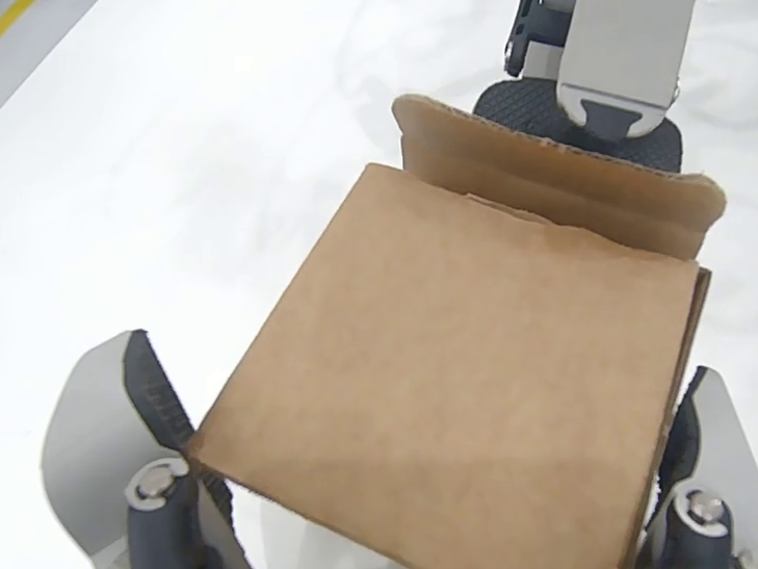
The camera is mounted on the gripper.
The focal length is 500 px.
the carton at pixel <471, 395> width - 3.2 inches
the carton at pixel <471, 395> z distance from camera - 3.7 inches
